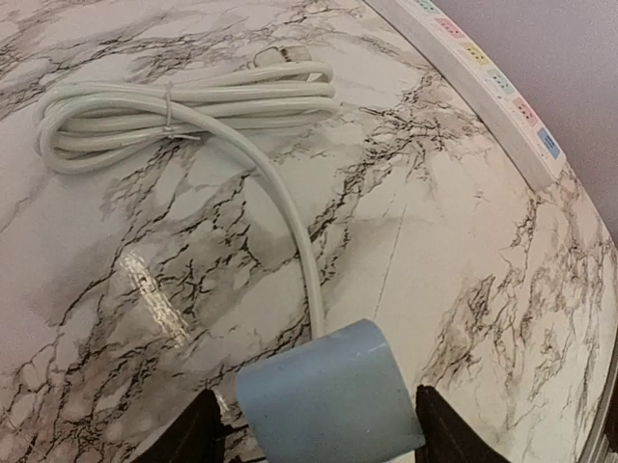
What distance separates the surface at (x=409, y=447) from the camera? 76mm
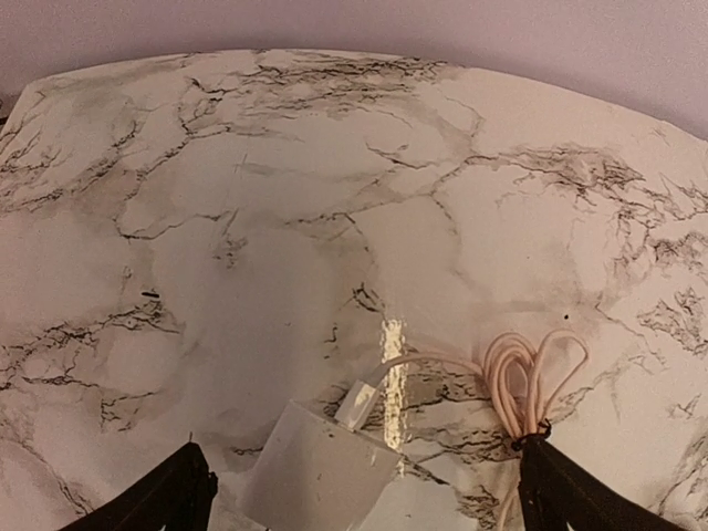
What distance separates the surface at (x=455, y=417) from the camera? 140mm
